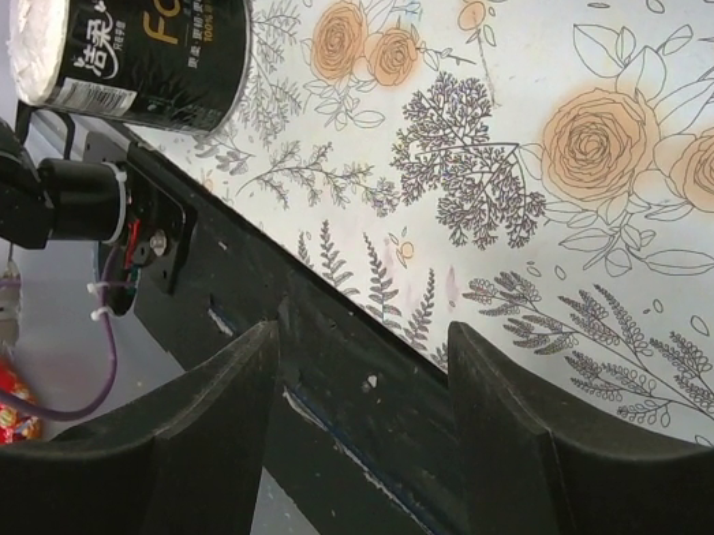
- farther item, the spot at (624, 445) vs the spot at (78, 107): The spot at (78, 107)
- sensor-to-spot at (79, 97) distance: 28.4 centimetres
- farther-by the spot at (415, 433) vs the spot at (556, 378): 4.8 centimetres
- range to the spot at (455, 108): 22.5 centimetres
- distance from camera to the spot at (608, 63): 18.2 centimetres
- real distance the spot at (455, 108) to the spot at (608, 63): 6.3 centimetres
